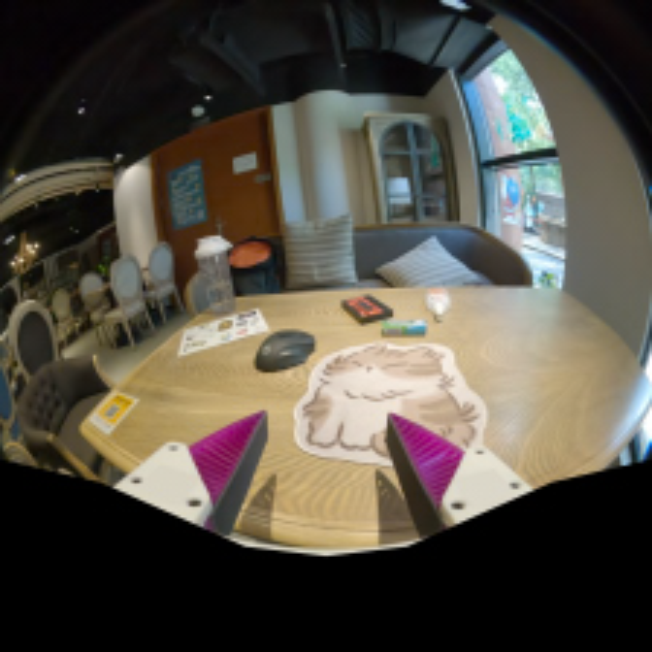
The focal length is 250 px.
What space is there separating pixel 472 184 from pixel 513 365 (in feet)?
7.361

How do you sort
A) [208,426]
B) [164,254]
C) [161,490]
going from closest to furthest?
[161,490] → [208,426] → [164,254]

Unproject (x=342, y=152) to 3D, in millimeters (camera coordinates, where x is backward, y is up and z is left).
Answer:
(-2374, 1927, -173)

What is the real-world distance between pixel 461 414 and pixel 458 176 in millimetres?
2610

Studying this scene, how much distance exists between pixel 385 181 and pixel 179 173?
9.269 feet

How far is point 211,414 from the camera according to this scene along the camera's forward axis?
33.4 cm

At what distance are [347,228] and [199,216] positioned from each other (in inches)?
101.81

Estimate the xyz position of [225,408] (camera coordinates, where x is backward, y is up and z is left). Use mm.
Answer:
(-345, -125, 150)

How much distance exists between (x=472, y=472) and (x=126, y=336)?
12.341 feet

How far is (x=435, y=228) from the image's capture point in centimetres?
148.3

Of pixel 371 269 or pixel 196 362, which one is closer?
pixel 196 362

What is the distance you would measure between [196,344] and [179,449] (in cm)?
51.6

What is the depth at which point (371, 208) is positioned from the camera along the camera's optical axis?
105.28 inches

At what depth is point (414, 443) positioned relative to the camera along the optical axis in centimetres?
11.3

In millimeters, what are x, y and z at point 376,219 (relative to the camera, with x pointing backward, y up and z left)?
(-2610, 1162, -556)

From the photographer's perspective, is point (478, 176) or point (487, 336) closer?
point (487, 336)

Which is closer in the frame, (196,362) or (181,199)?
(196,362)

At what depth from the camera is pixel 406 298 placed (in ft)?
2.150

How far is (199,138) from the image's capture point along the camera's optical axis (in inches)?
94.69

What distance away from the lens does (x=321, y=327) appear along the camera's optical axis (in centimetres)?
55.5

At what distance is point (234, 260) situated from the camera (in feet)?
4.983

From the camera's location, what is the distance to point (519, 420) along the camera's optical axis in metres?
0.237

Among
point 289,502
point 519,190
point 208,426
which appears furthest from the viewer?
point 519,190
